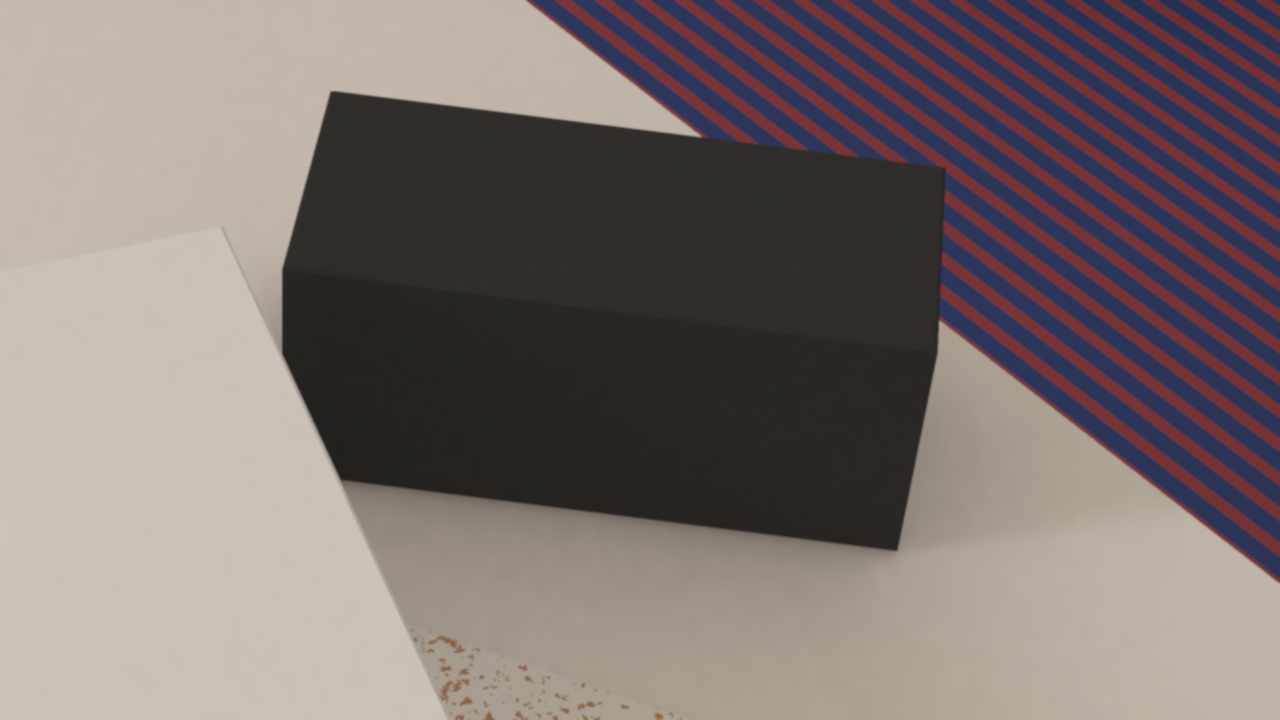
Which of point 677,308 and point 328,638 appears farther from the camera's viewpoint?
point 677,308

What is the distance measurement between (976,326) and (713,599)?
104.7 cm

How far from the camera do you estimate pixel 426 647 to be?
0.644m

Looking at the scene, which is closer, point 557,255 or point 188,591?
point 188,591

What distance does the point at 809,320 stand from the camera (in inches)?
25.14

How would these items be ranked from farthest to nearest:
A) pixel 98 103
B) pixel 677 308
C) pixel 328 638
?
pixel 98 103 → pixel 677 308 → pixel 328 638

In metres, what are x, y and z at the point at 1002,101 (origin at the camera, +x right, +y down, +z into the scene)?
(0.212, -0.151, 1.837)

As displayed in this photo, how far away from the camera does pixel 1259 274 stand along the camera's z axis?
68.69 inches

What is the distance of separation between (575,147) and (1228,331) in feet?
3.576

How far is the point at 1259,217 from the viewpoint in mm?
1780

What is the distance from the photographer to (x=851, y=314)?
0.641 metres

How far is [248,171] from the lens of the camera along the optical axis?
75.1cm

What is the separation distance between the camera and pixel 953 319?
5.571ft

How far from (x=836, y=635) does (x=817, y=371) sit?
5.8 cm

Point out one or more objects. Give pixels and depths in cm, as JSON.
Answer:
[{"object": "box", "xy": [615, 318], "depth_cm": 63.8}]

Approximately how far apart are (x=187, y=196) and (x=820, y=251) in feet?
0.559

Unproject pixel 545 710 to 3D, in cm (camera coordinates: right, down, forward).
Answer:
(-1.9, 7.1, 63.5)

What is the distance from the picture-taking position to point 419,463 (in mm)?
673
